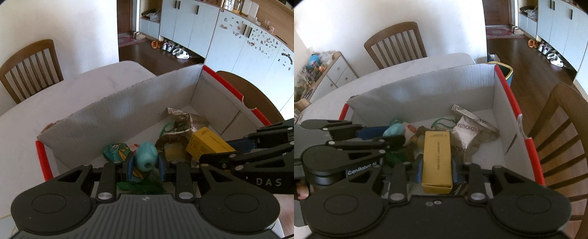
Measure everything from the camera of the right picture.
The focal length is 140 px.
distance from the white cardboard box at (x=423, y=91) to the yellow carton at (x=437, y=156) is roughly 130 mm
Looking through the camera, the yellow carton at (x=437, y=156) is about 130 mm away.
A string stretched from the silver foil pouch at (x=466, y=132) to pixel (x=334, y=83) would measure 1188 mm.
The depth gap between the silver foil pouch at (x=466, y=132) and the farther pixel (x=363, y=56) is 815 mm.
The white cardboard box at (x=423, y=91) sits 224 mm from the camera.
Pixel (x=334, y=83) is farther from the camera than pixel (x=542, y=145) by 484 mm.
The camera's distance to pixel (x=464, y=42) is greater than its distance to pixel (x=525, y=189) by 959 mm.
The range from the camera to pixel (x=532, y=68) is 1309 mm.
